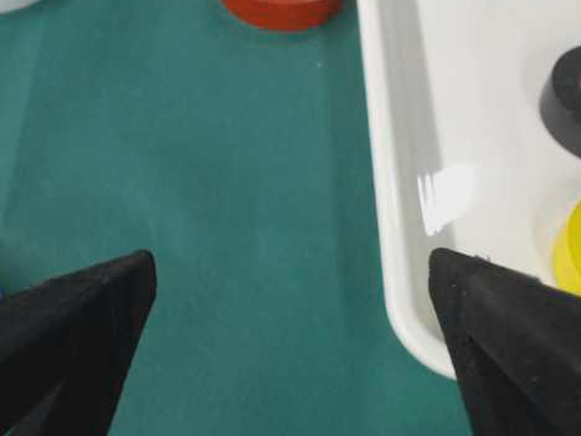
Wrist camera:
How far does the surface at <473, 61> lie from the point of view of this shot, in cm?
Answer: 41.5
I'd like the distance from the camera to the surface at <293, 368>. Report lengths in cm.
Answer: 31.6
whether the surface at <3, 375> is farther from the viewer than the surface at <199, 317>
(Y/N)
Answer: N
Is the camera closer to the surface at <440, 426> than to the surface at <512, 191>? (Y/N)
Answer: Y
